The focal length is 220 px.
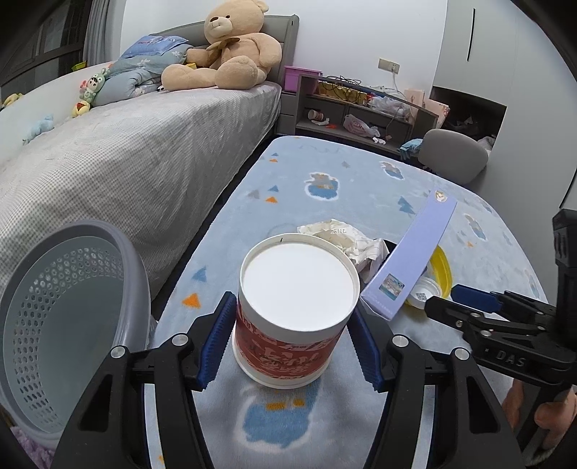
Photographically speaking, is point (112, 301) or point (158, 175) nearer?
point (112, 301)

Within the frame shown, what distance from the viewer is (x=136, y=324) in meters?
0.126

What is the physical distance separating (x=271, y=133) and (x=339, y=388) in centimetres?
152.0

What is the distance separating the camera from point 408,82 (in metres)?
1.222

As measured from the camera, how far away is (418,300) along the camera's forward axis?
17.6cm

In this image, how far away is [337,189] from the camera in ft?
1.111

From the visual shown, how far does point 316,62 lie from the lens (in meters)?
1.289

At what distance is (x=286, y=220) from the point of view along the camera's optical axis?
266mm

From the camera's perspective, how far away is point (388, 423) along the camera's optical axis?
0.040 meters

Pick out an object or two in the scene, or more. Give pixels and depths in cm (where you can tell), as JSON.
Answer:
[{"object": "grey perforated plastic basket", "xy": [54, 313]}, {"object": "red-and-white paper cup", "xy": [295, 310], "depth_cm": 8.7}]

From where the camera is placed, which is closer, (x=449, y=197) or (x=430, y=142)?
(x=449, y=197)

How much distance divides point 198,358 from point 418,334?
195 millimetres

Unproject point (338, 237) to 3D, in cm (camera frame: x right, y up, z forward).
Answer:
(4.6, 0.8, 20.8)

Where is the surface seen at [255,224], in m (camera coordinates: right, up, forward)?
(-0.039, 0.026, 0.254)

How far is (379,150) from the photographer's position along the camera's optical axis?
1110 millimetres

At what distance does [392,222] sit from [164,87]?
1.288 m

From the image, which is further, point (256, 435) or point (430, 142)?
point (430, 142)

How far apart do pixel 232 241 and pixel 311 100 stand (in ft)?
4.669
